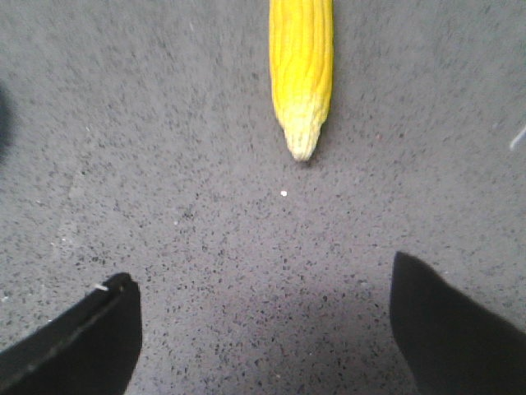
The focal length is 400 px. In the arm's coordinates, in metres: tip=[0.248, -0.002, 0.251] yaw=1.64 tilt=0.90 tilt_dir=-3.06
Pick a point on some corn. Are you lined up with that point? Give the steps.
Corn: at (300, 24)
Where the gripper would land if lowered vertically: (273, 366)
Offset right in the picture ≈ 0.025 m
Offset up in the picture ≈ 0.222 m
Picture right, in the arm's axes = (cos(yaw), sin(yaw)) = (cos(1.64), sin(1.64)) = (-0.069, 0.998)
Picture up, in the arm's axes = (-sin(yaw), cos(yaw)) = (-0.998, -0.069)
Move = offset right · picture right + offset up · picture up = 0.025 · (-0.069, 0.998) + 0.222 · (-0.998, -0.069) = (-0.223, 0.010) m
Target = tip + move = (0.248, -0.002) + (-0.223, 0.010) = (0.025, 0.008) m
Length of the move = √((-0.223)² + 0.010²) = 0.223 m
Lined up (within 0.02 m)? 0.223 ≥ 0.02, so no
